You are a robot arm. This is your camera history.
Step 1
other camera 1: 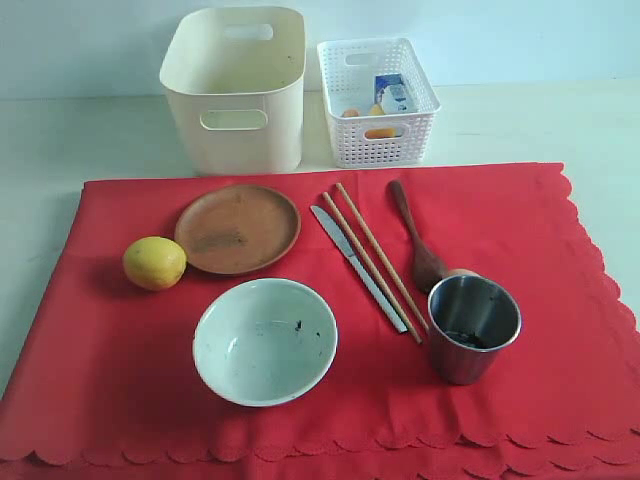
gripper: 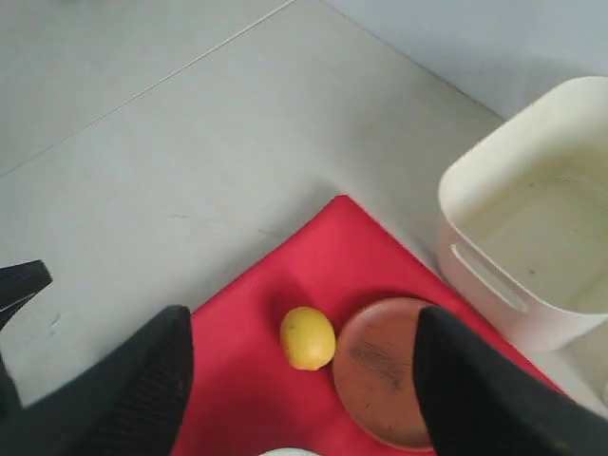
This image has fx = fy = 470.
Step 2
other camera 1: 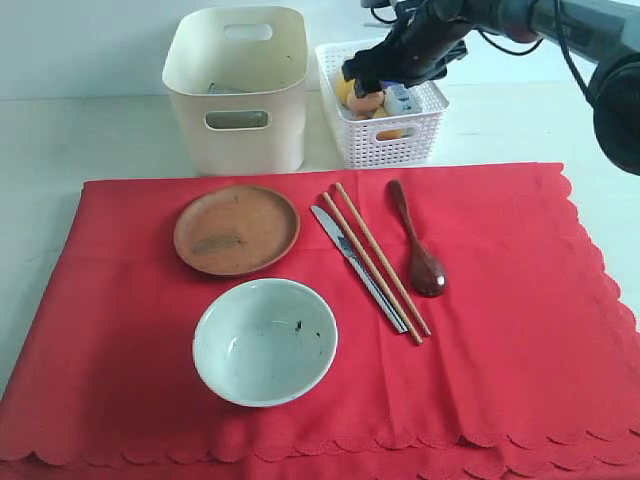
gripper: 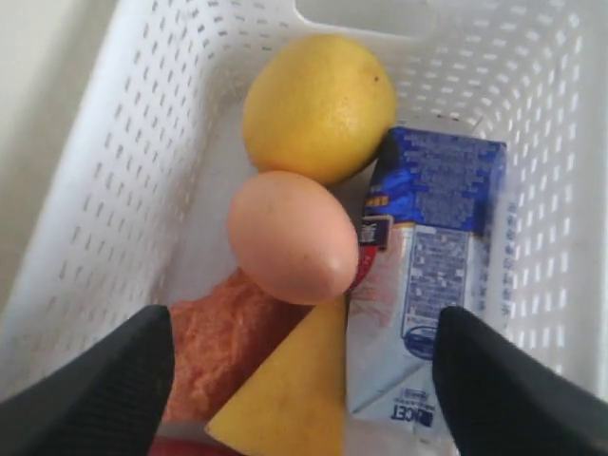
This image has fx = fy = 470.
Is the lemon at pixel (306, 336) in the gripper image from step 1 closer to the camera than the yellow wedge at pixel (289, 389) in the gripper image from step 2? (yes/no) No
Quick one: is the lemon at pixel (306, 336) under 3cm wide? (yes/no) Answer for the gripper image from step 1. No
